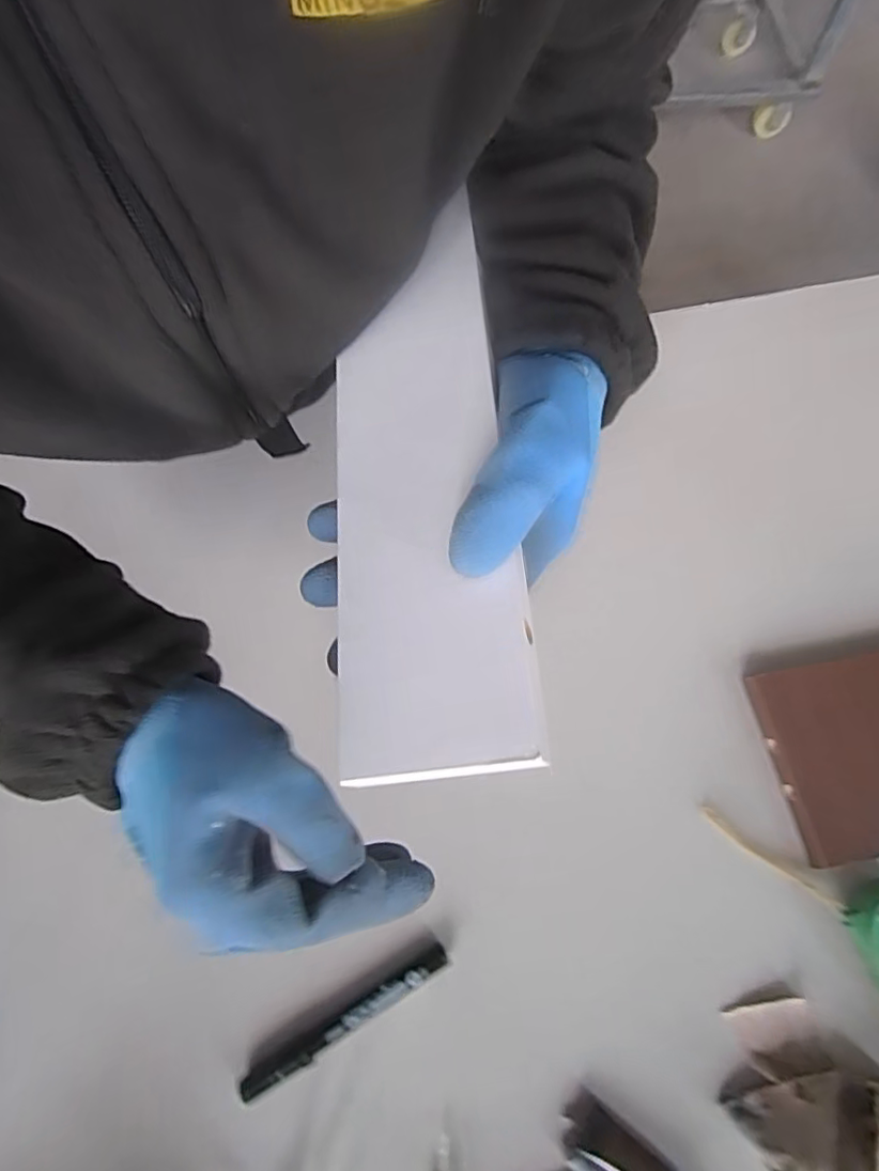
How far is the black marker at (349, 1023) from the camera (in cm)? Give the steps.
Edge pixels: (238, 1091), (447, 953)
Actual span parallel to the image plane ≈ 15.5 cm
Apparent span = √((447 − 238)² + (1091 − 953)²) = 250 px
Focal length ≈ 610 px
Distance from the camera = focal length × actual span ÷ apparent span = 610 × 15.5 ÷ 250 = 37.8 cm
